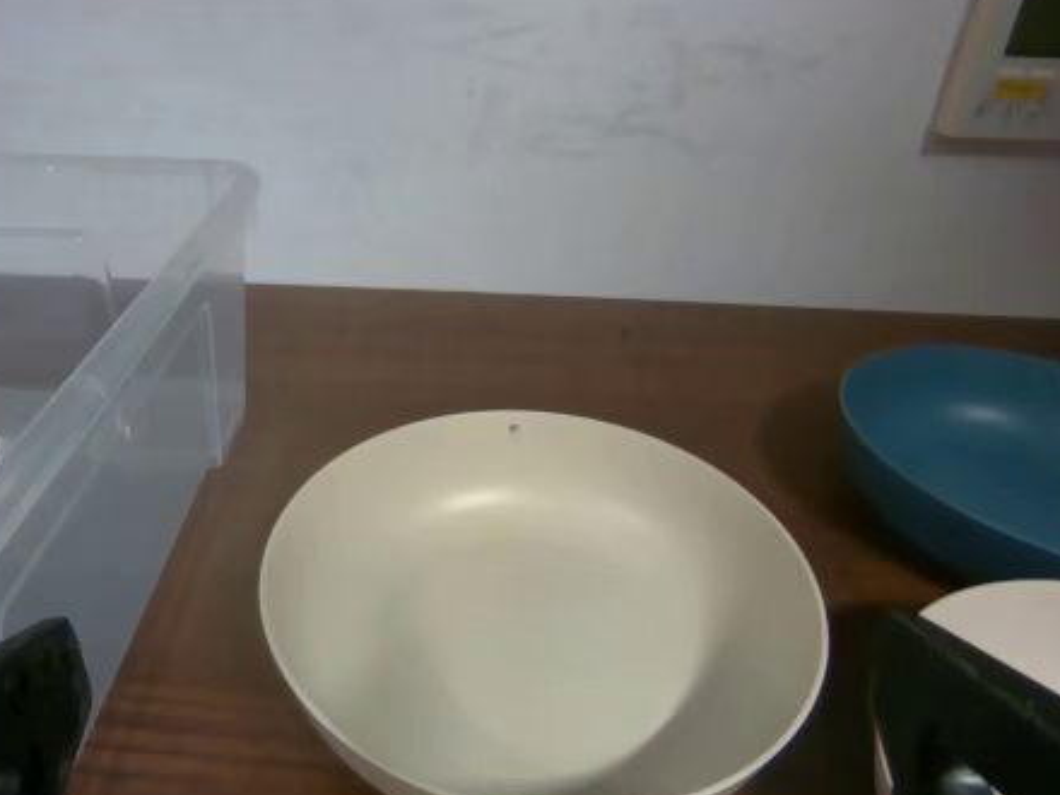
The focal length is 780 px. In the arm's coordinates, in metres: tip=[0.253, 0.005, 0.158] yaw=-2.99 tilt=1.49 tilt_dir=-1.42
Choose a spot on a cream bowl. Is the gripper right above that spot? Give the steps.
Cream bowl: at (538, 596)
Going straight down, the gripper lands: below the picture
Offset right in the picture ≈ 0.040 m
Offset up in the picture ≈ 0.186 m
Picture right, in the arm's axes = (cos(yaw), sin(yaw)) = (cos(-2.99), sin(-2.99)) = (-0.989, -0.151)
Picture up, in the arm's axes = (-sin(yaw), cos(yaw)) = (0.151, -0.989)
Move = offset right * picture right + offset up * picture up = 0.040 * (-0.989, -0.151) + 0.186 * (0.151, -0.989) = (-0.011, -0.190) m
Target = tip + move = (0.253, 0.005) + (-0.011, -0.190) = (0.242, -0.185) m
Distance to move = sqrt((-0.011)^2 + (-0.190)^2) = 0.190 m
Lined up (within 0.02 m)? 0.190 >= 0.02, so no
